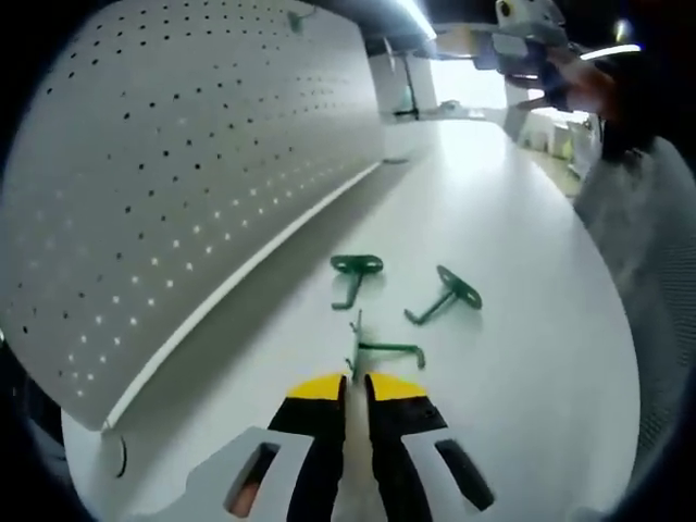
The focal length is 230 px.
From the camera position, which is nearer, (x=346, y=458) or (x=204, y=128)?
(x=346, y=458)

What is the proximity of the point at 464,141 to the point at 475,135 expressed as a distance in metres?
0.223

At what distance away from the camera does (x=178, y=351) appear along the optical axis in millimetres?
156

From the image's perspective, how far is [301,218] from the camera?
0.306 meters

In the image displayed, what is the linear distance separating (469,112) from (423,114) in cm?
88.9

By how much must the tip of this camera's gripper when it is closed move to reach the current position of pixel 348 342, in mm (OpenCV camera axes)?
(1, -1, 22)

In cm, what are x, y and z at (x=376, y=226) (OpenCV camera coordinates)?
(2.9, -4.5, 26.1)

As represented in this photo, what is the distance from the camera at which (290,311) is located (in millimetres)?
178

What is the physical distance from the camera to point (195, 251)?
0.589ft

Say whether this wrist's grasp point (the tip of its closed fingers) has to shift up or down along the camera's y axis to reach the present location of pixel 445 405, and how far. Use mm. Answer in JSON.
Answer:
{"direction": "down", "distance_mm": 23}

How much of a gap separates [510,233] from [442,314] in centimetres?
13.7

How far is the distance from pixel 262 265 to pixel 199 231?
3.26 inches

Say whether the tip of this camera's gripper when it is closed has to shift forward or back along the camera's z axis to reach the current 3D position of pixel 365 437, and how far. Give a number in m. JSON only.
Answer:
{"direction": "back", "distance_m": 0.031}

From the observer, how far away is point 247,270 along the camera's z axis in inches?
9.34

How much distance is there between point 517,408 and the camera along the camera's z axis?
0.268 ft

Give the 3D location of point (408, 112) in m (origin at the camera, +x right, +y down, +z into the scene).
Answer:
(0.524, -1.417, 1.752)

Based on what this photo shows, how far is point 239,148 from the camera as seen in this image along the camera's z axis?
0.198 m

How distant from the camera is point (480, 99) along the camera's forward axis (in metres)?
3.350

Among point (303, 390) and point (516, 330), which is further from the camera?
point (516, 330)

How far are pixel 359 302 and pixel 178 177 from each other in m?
0.190

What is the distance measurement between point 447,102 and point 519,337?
4251 millimetres

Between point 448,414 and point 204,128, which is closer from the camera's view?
point 448,414

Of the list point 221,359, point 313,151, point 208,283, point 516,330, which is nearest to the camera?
point 516,330

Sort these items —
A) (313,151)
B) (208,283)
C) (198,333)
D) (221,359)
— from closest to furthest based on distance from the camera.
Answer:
(221,359)
(198,333)
(208,283)
(313,151)

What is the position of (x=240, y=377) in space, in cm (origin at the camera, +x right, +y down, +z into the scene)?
(-7.7, 7.7, 13.3)

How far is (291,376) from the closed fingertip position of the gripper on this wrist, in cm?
4.1

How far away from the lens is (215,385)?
0.129 metres
